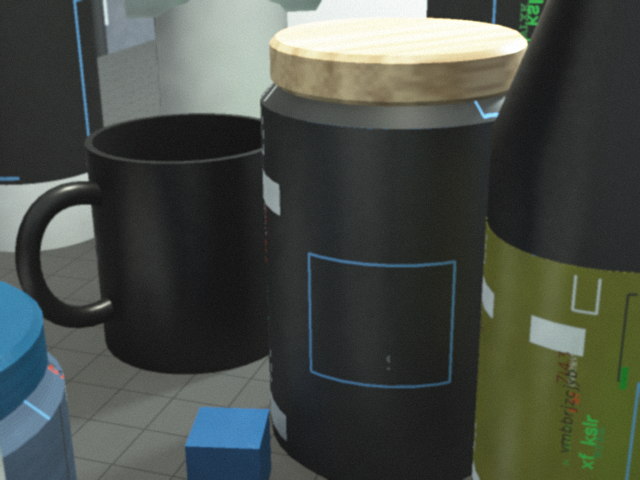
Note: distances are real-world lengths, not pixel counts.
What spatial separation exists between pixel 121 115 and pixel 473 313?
61.4 centimetres

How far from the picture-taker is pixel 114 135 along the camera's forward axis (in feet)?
1.383

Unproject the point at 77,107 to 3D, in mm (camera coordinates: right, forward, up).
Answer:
(-136, 522, 74)

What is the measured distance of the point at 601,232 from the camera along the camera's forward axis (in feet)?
0.656

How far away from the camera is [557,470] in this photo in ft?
0.734

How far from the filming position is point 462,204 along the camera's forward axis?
27.7 centimetres

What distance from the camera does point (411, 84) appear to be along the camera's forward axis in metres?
0.265

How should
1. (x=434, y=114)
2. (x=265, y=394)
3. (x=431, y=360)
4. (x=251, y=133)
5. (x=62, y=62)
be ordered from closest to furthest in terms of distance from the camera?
(x=434, y=114) < (x=431, y=360) < (x=265, y=394) < (x=251, y=133) < (x=62, y=62)

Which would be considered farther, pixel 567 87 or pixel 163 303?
pixel 163 303

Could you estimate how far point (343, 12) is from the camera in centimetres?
120.8

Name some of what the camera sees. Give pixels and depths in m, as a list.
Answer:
- jar (379, 239): 0.278 m
- mug (167, 242): 0.374 m

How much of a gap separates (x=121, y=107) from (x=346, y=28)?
59.9 centimetres

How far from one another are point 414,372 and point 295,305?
4.4 centimetres

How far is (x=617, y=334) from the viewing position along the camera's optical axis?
0.207 m

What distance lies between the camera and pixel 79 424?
360mm

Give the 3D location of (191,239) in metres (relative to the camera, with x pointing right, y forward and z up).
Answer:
(-0.052, 0.374, 0.000)

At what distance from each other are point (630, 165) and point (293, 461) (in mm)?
186

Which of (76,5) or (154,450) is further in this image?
(76,5)
